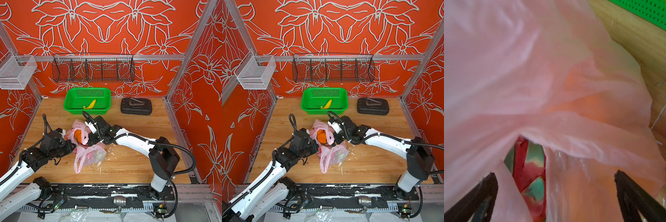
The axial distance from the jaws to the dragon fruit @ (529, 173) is 39 mm.
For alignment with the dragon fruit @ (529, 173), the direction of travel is left.
